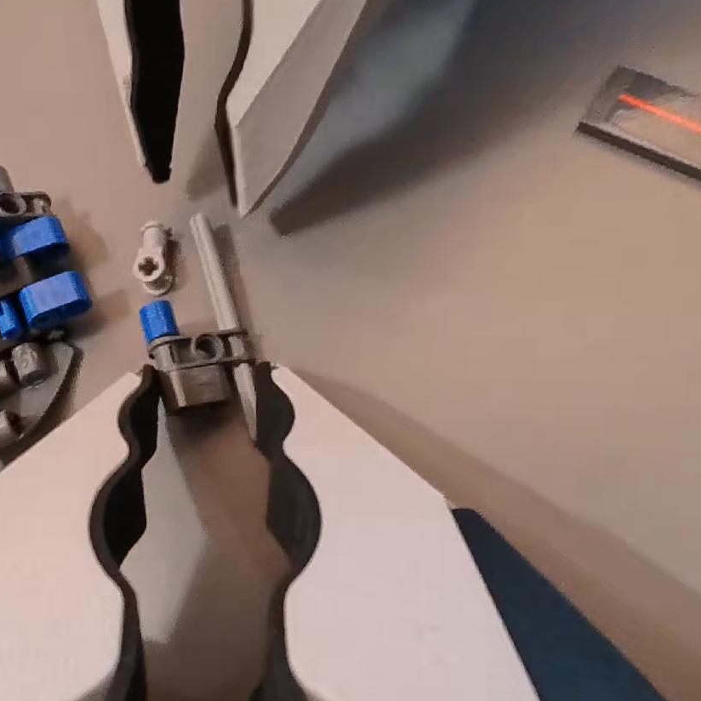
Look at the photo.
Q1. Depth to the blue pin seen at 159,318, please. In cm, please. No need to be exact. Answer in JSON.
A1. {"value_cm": 14}

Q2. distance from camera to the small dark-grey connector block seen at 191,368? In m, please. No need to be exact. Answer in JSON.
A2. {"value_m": 0.14}

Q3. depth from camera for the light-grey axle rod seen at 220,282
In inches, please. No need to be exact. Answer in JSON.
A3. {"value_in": 6}

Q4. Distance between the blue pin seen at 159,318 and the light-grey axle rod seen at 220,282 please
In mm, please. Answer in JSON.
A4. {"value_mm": 19}

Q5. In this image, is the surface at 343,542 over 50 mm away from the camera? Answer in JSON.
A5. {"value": true}

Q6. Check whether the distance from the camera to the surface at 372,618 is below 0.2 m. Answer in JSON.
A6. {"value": true}

